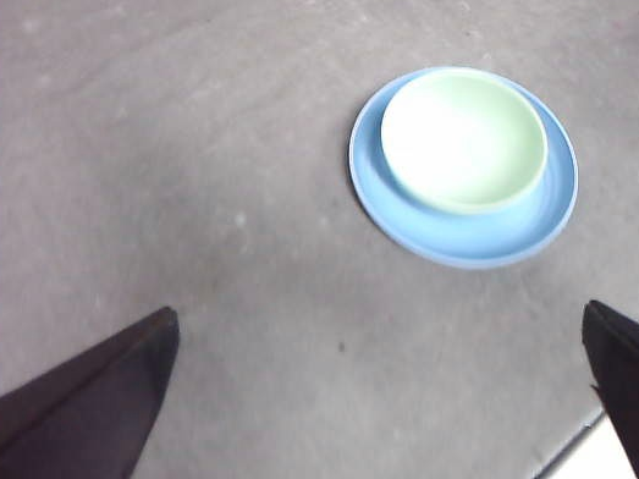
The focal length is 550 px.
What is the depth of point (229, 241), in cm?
45.1
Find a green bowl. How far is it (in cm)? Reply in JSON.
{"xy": [464, 142], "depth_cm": 51.3}
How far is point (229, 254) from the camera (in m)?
0.445
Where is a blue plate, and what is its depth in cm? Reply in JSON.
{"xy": [478, 241], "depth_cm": 46.3}
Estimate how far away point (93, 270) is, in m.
0.431
